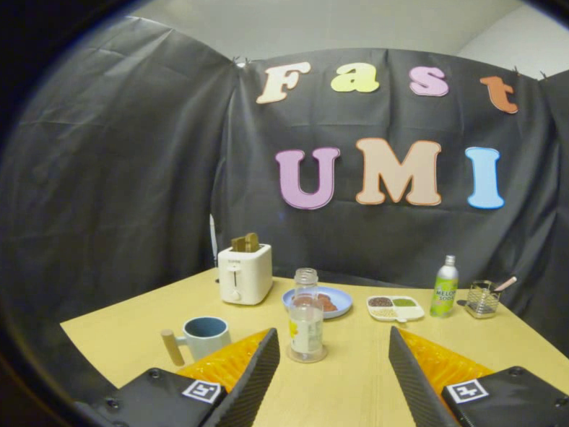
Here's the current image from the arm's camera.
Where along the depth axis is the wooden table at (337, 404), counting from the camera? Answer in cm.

23.3 centimetres.

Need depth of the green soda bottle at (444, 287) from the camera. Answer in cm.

44.4 centimetres.

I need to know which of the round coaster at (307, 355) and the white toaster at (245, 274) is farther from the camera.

The white toaster.

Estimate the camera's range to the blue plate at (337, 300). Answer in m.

0.613 metres.

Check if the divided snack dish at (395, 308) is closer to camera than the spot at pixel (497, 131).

Yes.

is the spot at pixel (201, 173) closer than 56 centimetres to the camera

No.

